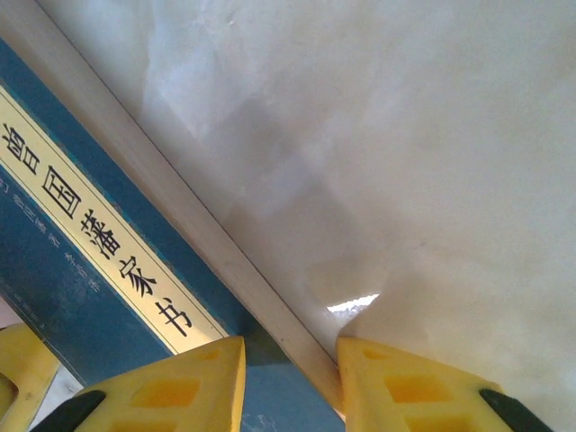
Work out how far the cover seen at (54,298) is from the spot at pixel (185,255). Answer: 8.1 cm
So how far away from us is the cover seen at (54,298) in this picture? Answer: 13.0 cm
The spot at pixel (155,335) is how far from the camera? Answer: 10.5 cm
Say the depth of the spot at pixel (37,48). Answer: 7.6 cm
